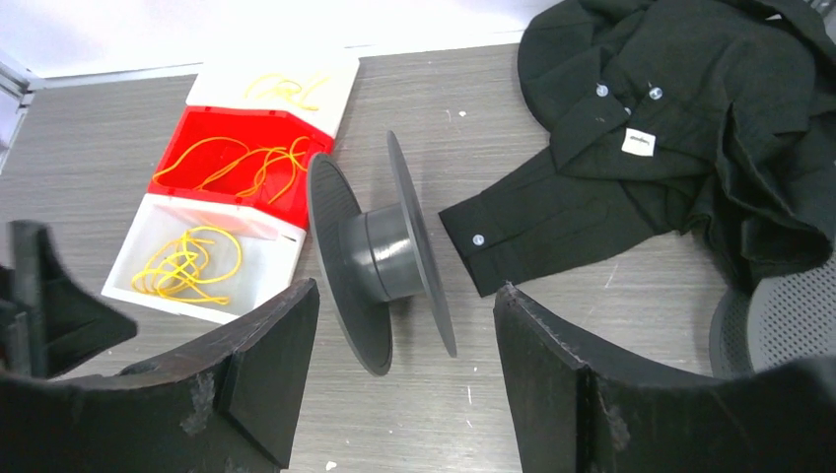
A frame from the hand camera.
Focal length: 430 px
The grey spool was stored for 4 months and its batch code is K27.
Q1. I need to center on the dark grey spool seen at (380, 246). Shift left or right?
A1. Left

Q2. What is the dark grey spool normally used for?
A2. It is used for winding and storing something long and thin, such as wire, cord or filament.

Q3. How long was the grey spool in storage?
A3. 4 months

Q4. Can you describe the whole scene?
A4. A grey spool sits in the middle of a grey wood-grain surface, with the black fingers of a gripper reaching in from below. To its left is a red and white container holding yellow cord, and to its right is a black garment with buttons. Part of a grey item with a pattern of small holes is at the lower right.

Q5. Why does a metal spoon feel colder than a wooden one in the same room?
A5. Metal conducts heat away from your hand faster than wood does.

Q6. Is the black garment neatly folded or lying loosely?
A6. It is lying loosely and crumpled on the surface.

